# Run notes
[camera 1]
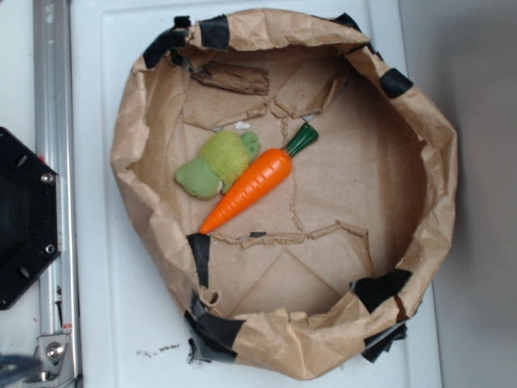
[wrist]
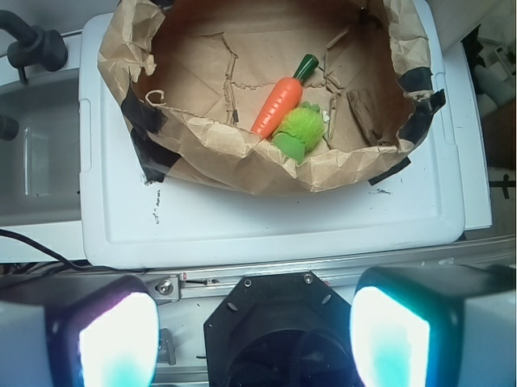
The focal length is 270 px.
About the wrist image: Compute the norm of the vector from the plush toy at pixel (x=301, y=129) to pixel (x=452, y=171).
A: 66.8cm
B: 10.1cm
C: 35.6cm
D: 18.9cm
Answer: D
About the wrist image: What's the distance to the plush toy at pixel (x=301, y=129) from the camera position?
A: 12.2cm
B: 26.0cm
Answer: B
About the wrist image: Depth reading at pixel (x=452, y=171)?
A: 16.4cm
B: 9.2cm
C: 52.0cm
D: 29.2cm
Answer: D
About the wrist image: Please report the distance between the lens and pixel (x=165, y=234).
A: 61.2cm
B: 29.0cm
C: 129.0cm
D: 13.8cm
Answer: B
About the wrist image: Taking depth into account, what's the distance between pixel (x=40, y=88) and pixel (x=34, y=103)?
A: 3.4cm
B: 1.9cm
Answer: B
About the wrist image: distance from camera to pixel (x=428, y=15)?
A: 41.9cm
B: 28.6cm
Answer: B
